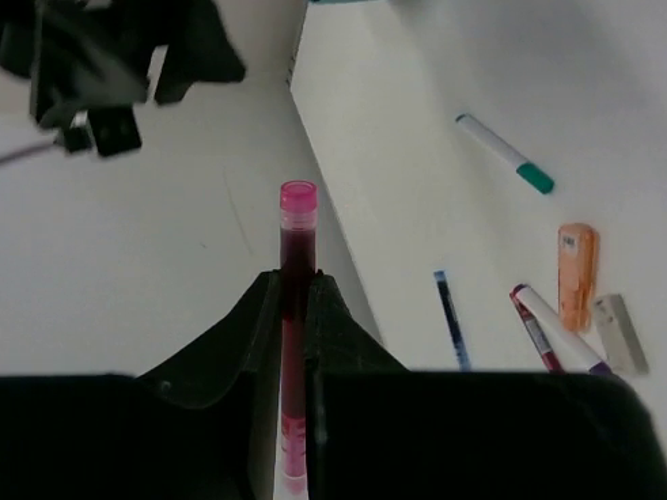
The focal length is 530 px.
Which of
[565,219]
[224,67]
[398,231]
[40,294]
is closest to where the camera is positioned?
[224,67]

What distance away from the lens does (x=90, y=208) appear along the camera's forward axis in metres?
0.84

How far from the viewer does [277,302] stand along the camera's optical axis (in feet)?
0.41

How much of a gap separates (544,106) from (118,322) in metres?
0.64

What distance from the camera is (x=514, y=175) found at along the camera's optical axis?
0.44 m

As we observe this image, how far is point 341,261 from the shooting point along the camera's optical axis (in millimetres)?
847

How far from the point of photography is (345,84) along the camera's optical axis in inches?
27.64

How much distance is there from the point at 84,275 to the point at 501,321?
0.61 metres

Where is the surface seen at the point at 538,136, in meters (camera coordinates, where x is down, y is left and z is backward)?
(-0.086, -0.156, -0.404)

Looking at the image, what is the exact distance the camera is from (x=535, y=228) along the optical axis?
429mm

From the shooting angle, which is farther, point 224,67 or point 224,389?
point 224,67

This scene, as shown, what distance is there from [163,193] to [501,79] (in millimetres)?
626

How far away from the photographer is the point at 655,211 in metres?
0.33

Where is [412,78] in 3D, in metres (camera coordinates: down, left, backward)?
(-0.180, -0.082, -0.550)

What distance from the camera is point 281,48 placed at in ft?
3.24

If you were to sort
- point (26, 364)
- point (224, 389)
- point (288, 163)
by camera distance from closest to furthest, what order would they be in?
point (224, 389)
point (26, 364)
point (288, 163)

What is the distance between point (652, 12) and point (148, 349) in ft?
2.32

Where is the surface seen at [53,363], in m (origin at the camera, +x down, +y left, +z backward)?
(0.157, 0.387, -0.730)

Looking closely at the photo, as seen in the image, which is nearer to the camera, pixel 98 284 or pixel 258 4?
pixel 98 284

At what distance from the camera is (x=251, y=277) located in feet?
2.81

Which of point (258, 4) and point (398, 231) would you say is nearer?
point (398, 231)

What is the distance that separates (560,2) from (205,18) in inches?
9.46

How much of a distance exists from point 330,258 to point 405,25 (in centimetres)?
42.2
